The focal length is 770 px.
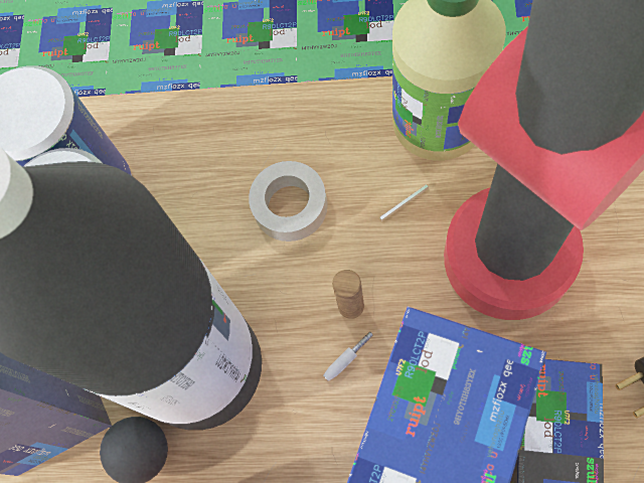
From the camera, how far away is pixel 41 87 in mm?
471

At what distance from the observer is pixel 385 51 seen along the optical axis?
5.297ft

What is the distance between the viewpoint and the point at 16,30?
171.8cm

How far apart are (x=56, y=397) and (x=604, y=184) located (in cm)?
31.6

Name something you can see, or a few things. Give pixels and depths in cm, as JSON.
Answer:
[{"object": "bottle", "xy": [92, 284], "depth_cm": 27.8}, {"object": "plug", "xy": [345, 358], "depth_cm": 51.3}, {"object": "ball", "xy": [134, 450], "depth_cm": 47.1}]

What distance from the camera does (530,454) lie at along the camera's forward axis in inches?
17.77

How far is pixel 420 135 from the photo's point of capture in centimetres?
53.5

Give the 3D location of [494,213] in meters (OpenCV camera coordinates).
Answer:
(0.095, -0.015, 0.427)

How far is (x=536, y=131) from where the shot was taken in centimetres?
31.7

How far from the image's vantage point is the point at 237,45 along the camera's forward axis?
5.420ft

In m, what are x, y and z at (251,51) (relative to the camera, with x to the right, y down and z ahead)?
(-0.152, -0.406, 1.644)

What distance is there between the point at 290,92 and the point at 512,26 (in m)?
1.145

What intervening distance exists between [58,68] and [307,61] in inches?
21.59

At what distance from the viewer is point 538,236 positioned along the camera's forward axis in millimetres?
418

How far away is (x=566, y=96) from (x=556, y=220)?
5.05 inches
